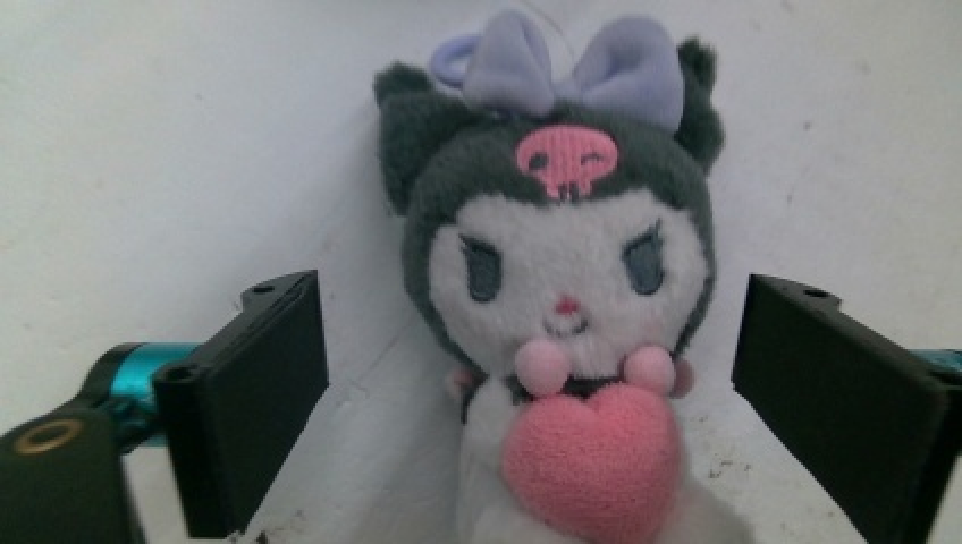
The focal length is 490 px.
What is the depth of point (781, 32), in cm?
16.3
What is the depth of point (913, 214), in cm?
15.1
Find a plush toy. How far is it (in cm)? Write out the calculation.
Pixel: (545, 171)
Endpoints: (409, 292), (712, 271)
Apparent span = sqrt((712 - 409)**2 + (292 - 271)**2) = 304 px
Real span ~ 5.8 cm
Distance from the camera = focal length * real span / apparent span = 490 * 5.8 / 304 = 9.3 cm
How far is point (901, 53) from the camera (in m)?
0.165
